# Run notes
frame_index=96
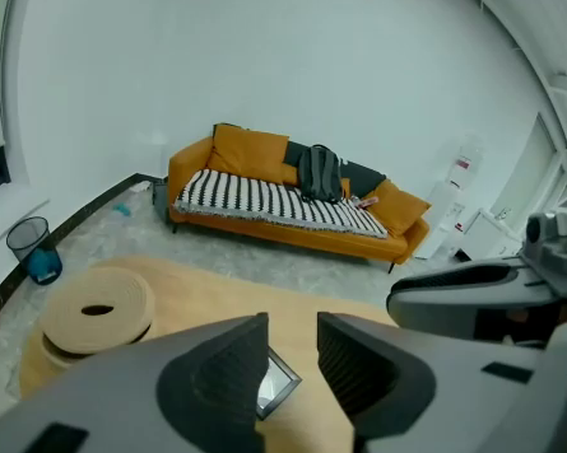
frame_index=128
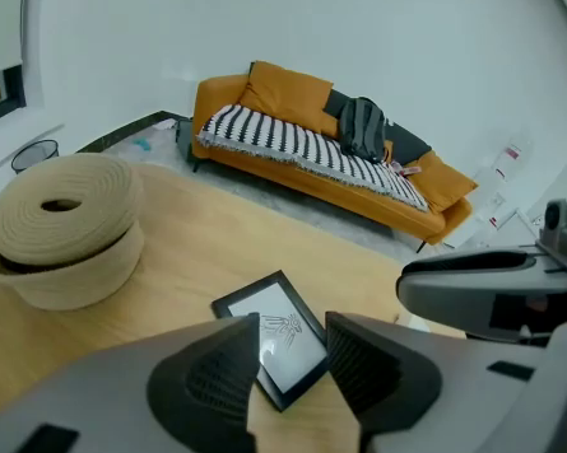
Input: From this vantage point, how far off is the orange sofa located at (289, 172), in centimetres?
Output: about 90.8 cm
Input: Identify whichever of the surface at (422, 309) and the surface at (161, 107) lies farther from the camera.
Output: the surface at (161, 107)
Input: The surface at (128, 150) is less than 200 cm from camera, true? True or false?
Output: true
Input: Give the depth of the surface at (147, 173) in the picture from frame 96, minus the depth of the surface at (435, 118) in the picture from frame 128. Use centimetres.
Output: 39.8 cm
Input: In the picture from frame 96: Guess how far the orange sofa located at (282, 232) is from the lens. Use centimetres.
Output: about 108.0 cm
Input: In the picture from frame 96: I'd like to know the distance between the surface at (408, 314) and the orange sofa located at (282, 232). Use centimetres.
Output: about 98.3 cm
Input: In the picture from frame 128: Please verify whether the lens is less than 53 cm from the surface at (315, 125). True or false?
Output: false
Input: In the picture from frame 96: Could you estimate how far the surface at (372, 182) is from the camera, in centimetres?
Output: about 150.5 cm
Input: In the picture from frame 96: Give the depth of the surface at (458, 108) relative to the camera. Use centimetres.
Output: about 115.9 cm
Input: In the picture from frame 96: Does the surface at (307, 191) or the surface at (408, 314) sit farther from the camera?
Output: the surface at (307, 191)
